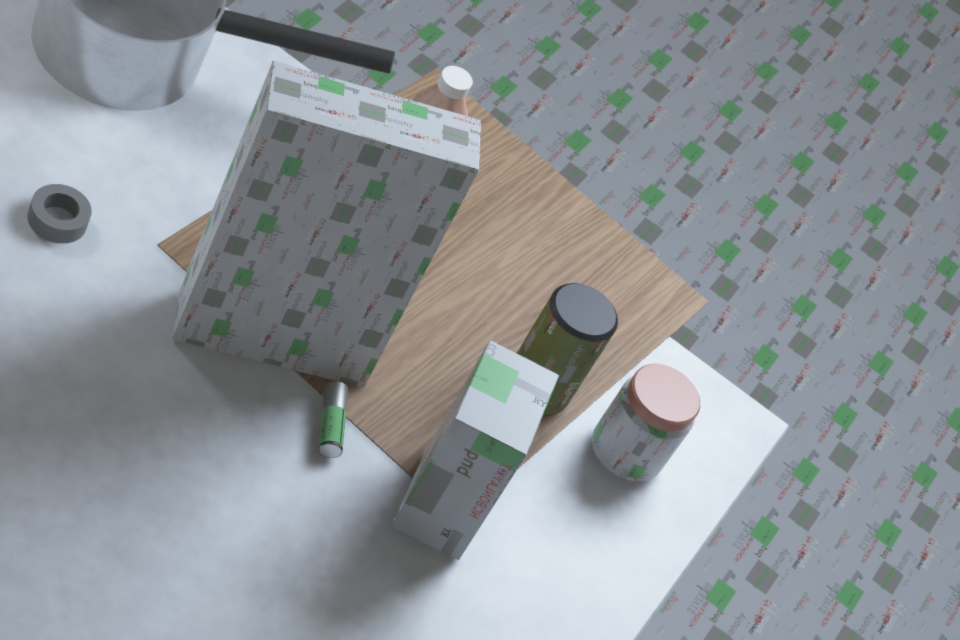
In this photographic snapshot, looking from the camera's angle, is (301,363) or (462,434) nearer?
(462,434)

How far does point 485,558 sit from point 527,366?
18.5cm

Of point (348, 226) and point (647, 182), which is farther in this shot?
point (647, 182)

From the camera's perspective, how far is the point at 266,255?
1.84m

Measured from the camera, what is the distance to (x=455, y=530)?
186.2 centimetres

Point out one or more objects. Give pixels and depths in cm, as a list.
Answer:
- can (570,338): 194.1 cm

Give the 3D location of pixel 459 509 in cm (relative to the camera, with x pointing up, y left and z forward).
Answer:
(-15.9, 1.7, 184.3)

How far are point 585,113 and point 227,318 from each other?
5.996 feet

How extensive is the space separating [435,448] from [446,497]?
47 millimetres

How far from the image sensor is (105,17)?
214.6cm

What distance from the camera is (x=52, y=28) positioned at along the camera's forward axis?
204.4 cm

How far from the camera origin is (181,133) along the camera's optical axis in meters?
2.09

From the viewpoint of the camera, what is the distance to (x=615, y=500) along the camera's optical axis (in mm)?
1997

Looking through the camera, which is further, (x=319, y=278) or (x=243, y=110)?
(x=243, y=110)

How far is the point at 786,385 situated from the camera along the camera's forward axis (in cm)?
342.0

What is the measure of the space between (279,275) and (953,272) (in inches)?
83.41

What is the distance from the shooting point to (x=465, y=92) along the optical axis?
2.04 meters

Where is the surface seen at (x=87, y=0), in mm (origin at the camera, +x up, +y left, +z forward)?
(314, 385, 2152)
